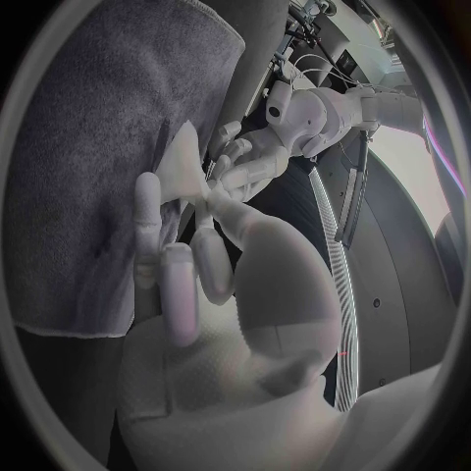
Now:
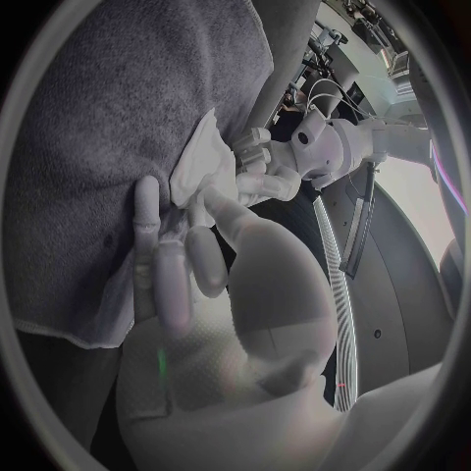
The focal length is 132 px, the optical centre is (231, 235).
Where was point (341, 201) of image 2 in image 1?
[337, 172]
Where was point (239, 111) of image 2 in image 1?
[212, 96]
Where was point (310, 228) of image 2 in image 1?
[307, 200]
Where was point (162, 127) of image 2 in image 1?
[128, 143]
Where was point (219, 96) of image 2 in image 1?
[182, 94]
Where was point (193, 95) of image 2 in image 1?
[153, 105]
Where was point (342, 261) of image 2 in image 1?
[338, 232]
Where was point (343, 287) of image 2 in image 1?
[342, 260]
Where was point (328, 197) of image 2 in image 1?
[323, 168]
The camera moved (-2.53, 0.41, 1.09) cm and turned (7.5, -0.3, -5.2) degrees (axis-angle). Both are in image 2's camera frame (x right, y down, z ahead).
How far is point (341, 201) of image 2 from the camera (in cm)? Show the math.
In image 1: (337, 172)
Lens distortion: too large to triangulate
Depth: about 152.3 cm
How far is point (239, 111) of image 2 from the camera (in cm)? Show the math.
In image 1: (212, 96)
Lens distortion: too large to triangulate
Depth: about 15.8 cm
